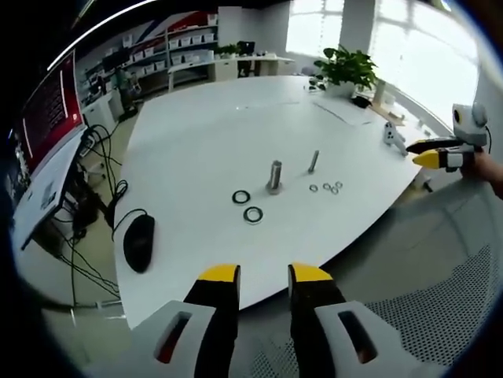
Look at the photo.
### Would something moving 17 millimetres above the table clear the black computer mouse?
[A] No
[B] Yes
A

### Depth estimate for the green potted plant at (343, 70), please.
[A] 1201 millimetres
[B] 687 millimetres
B

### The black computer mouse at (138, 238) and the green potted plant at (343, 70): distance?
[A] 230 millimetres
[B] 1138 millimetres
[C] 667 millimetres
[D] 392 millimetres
B

